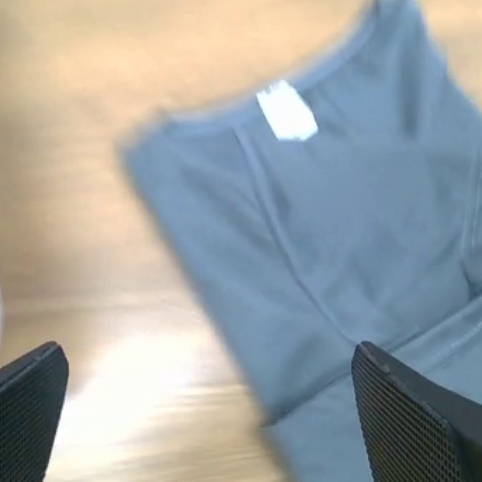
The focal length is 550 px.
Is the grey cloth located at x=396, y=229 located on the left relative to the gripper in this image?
No.

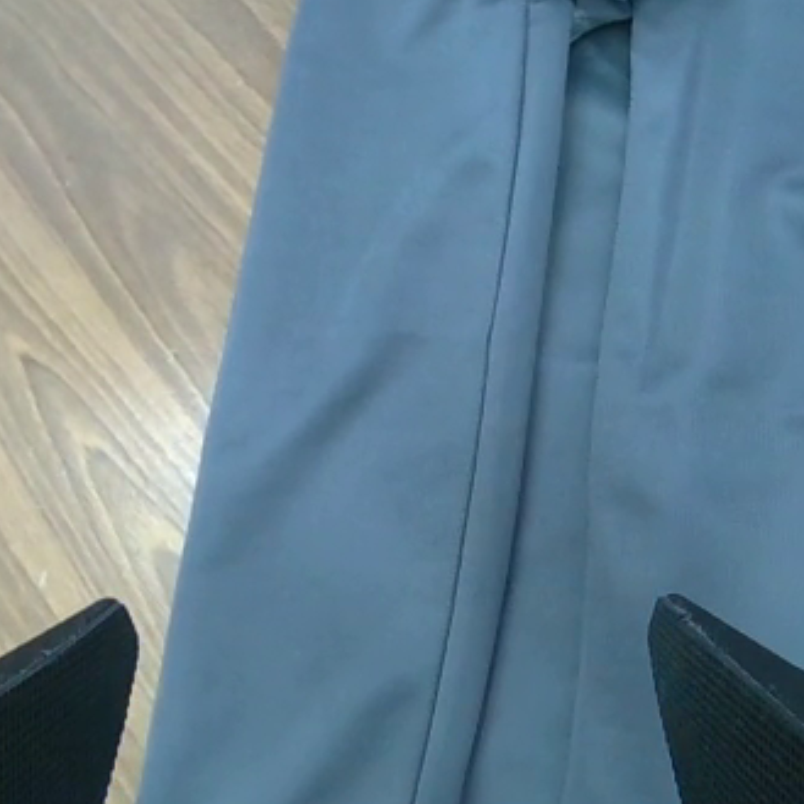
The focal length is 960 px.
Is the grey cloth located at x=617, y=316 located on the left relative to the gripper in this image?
No.

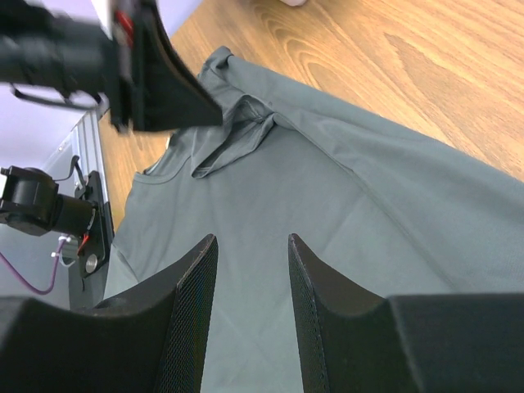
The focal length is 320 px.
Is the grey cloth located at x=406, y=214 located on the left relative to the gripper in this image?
No.

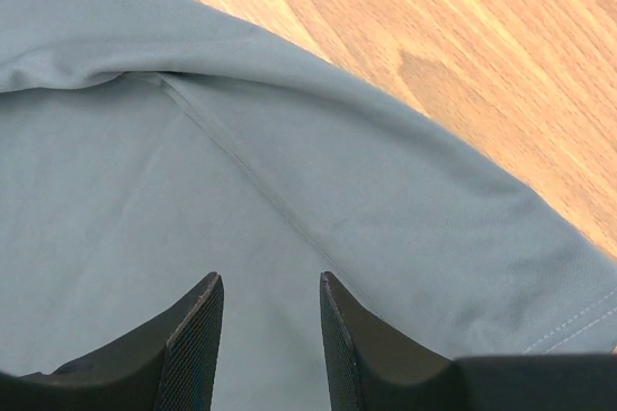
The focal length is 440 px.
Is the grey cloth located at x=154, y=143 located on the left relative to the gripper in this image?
Yes.

